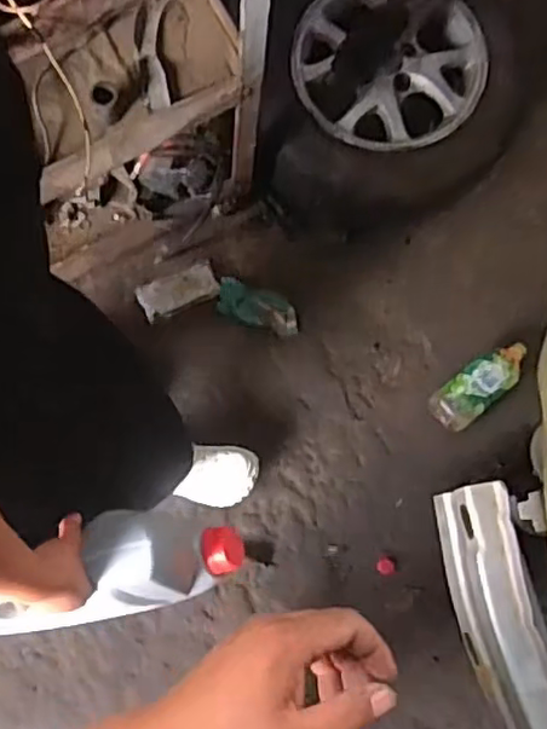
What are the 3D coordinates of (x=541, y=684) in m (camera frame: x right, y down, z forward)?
(0.254, 0.307, 0.696)

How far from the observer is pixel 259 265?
5.304 ft

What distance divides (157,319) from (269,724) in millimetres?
1256

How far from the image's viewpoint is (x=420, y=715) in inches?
54.52

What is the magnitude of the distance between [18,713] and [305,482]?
2.460 feet

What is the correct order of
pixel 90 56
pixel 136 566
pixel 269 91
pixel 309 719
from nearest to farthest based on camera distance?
pixel 309 719
pixel 136 566
pixel 90 56
pixel 269 91

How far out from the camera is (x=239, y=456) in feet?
4.620

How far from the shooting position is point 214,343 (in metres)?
1.583

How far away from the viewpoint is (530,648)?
2.313 ft

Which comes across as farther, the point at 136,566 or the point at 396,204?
the point at 396,204

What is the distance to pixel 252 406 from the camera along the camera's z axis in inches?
61.65

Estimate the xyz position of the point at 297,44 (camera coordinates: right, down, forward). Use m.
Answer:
(0.038, -0.631, 1.569)

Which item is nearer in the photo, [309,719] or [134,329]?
[309,719]

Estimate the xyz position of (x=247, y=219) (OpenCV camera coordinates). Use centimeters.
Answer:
(-6.1, -30.1, 160.2)

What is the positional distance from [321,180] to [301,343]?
333mm

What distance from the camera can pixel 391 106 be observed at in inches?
60.21

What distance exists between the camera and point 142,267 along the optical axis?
1567 millimetres

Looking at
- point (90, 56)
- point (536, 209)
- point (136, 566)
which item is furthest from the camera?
point (536, 209)

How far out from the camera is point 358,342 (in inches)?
62.72

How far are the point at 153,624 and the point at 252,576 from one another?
0.739 feet

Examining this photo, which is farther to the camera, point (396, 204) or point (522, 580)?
point (396, 204)

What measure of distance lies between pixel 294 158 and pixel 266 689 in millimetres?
1320

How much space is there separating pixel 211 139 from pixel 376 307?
1.594 ft
